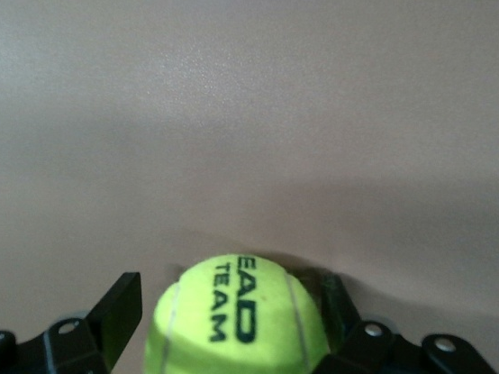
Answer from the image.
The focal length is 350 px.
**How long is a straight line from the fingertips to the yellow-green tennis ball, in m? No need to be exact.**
approx. 0.06 m

